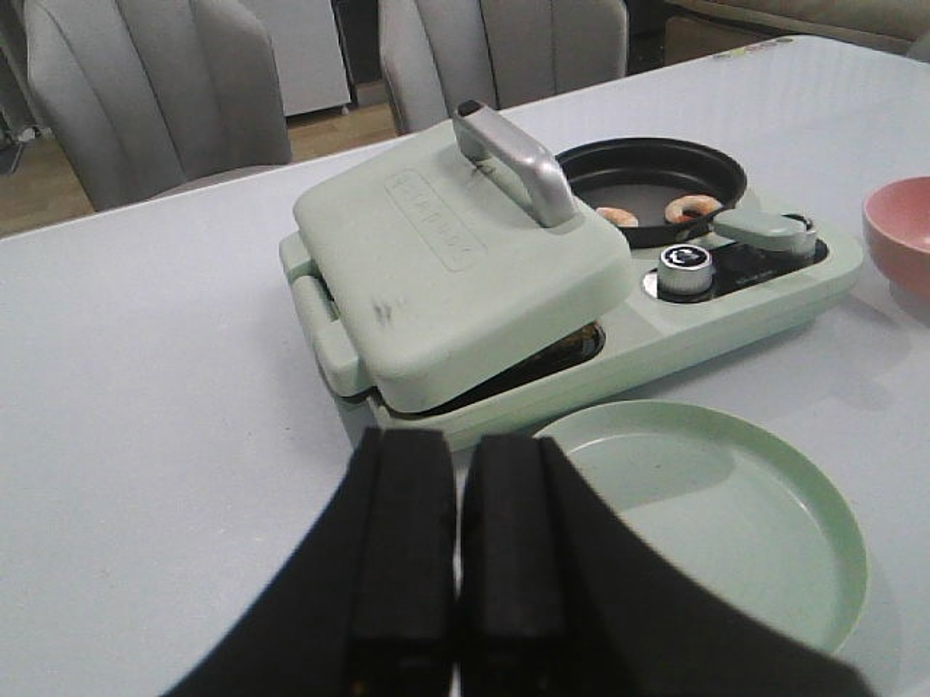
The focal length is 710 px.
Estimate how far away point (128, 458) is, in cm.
48.2
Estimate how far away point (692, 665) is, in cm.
6.1
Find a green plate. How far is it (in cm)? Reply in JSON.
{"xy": [754, 508], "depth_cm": 38.5}
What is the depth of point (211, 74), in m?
1.582
